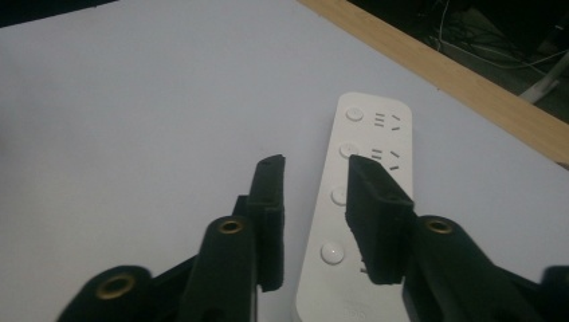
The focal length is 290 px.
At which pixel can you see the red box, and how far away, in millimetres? I don't see the red box anywhere in the frame.
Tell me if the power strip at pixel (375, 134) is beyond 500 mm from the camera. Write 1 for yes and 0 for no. 0
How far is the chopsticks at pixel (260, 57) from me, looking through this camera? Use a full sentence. I can't see the chopsticks here.
